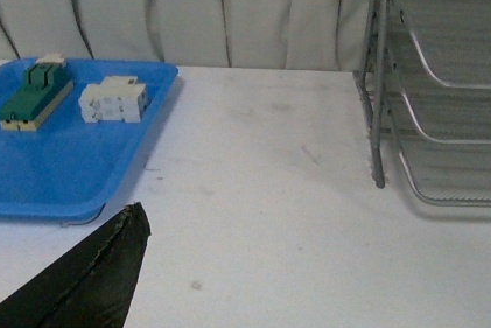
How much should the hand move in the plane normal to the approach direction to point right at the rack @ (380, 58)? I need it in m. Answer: Right: 0.094 m, down: 0.135 m
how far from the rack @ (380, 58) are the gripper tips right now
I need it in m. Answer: Around 0.424 m
